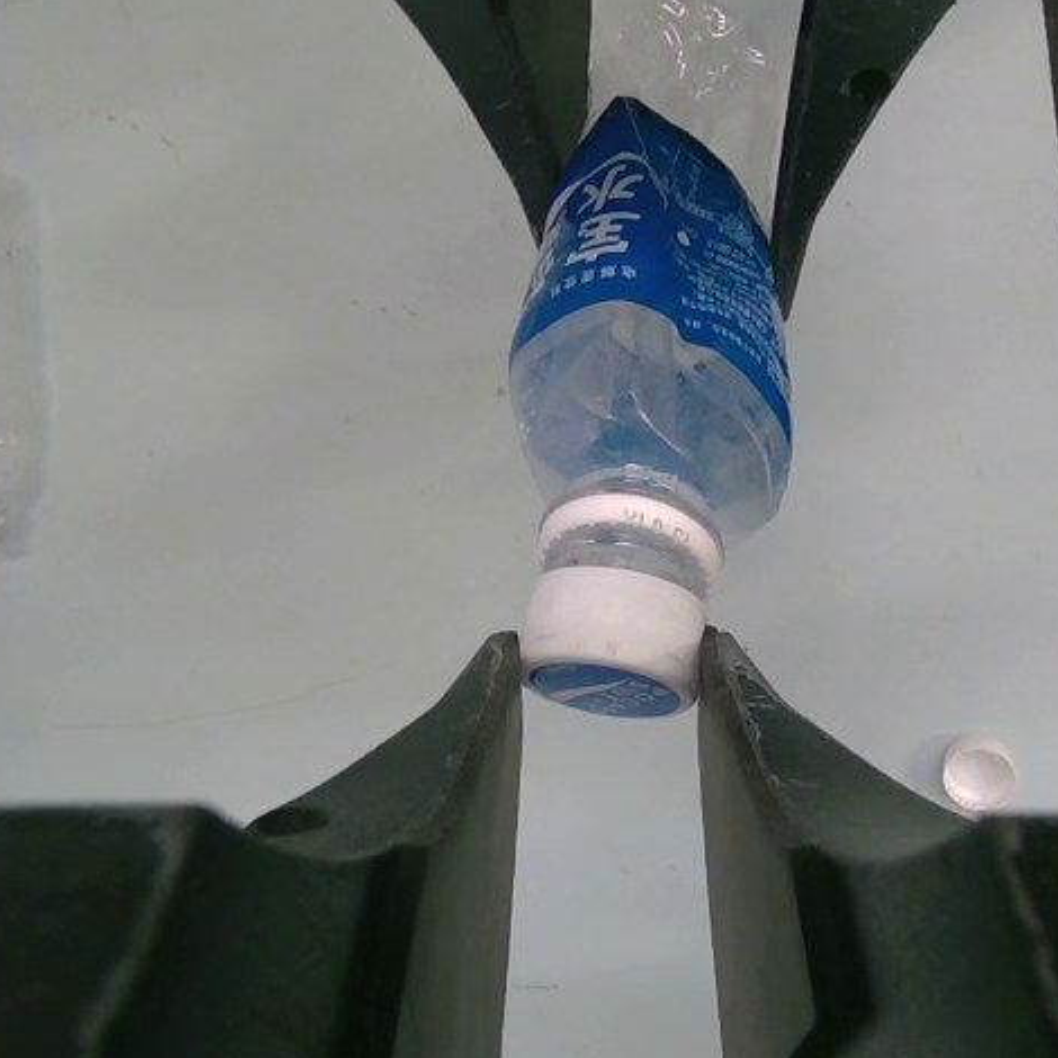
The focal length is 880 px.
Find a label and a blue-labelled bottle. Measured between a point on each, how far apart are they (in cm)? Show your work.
Label: at (651, 226), depth ≈ 17.0 cm
Blue-labelled bottle: at (647, 365), depth ≈ 16.0 cm
Offset in the image plane ≈ 2.9 cm
Depth offset = 17.0 - 16.0 = 1.0 cm
Total distance = √(offset in the image plane² + depth offset²) = √(2.9² + 1.0²) = 3.1 cm
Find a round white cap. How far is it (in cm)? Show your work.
Location: (611, 635)
Opposite edges: (523, 631), (696, 651)
Apparent span = √((696 - 523)² + (651 - 631)²) = 174 px
Physical span ≈ 2.7 cm
Distance = focal length × physical span / apparent span = 880 × 2.7 / 174 = 13.7 cm
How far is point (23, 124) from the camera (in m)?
0.46
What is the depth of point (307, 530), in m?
0.47
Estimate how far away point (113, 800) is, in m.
0.57
